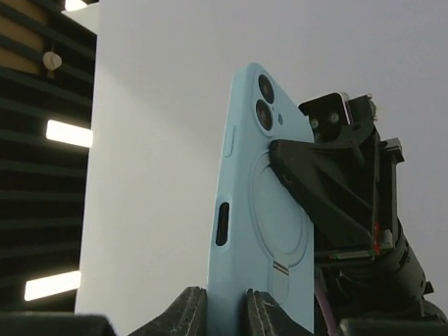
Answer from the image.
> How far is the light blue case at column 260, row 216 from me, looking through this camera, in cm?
17.5 cm
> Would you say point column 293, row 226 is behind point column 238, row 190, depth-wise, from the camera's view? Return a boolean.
True
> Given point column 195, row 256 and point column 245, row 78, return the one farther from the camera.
Point column 195, row 256
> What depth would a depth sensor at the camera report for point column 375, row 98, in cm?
65.4 cm
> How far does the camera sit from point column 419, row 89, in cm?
63.3 cm
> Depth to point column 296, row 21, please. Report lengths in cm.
69.9 cm
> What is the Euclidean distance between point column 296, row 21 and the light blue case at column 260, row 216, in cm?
61.0 cm
